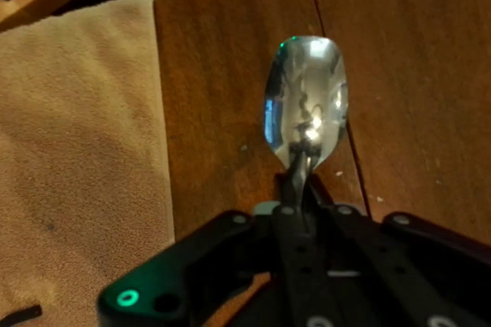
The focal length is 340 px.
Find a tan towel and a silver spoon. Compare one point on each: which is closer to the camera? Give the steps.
Tan towel: at (53, 204), depth ≈ 32.8 cm
Silver spoon: at (305, 104), depth ≈ 15.3 cm
Compare the depths: 15.3 < 32.8
Closer: silver spoon
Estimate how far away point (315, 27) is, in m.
0.306
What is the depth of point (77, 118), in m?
0.324
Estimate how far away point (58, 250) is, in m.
0.326
